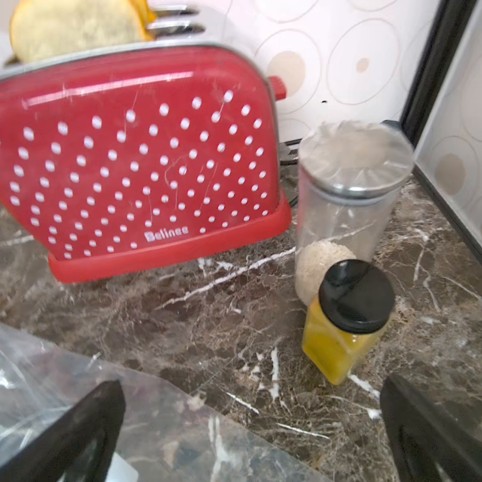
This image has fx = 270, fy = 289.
1. Is the gap between the fingertips and the small yellow spice bottle seen at <347, 325> smaller than 0.1m?
Yep
